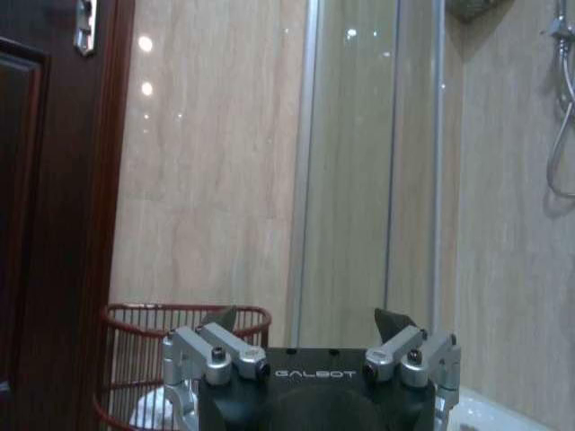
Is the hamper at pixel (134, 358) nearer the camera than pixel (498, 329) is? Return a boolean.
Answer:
true
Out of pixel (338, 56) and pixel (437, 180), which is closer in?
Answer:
Pixel (437, 180) is nearer the lens.
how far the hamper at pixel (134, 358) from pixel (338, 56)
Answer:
approx 81.1 cm
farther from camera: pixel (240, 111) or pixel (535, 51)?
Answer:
Pixel (535, 51) is more distant.
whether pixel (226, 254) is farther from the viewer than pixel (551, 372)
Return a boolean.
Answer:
false
